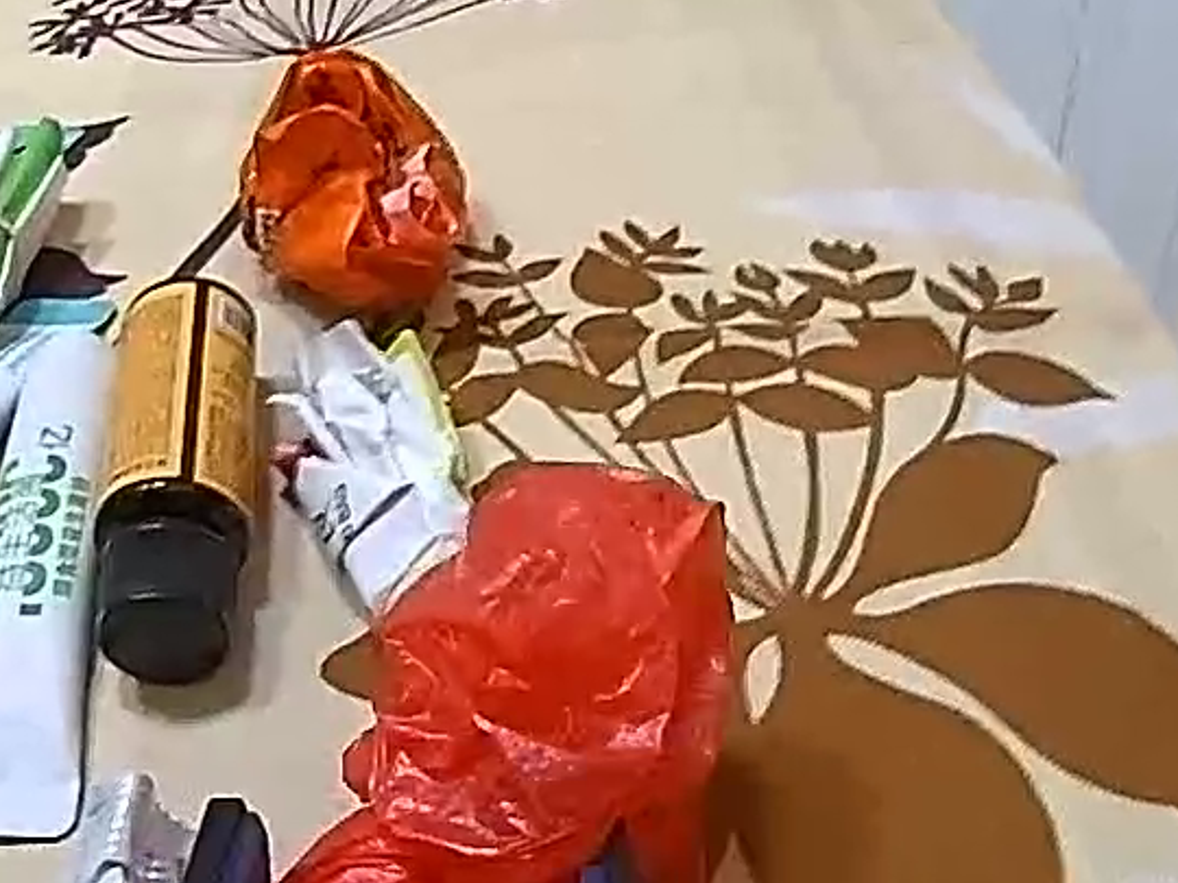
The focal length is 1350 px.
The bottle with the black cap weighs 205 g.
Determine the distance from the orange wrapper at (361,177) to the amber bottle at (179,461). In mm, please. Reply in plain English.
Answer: roughly 75 millimeters
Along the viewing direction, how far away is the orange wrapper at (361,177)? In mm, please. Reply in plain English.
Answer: Estimated at 241 millimeters.
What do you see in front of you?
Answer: I see a cream surface with a brown plant pattern, holding a black-capped bottle, crumpled red and orange plastic, a crumpled white wrapper and a white tube-like package.
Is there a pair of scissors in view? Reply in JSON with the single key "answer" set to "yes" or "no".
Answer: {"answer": "no"}
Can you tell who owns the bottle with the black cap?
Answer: No, I can't tell who owns it from the picture.
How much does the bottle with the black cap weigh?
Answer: 205 g
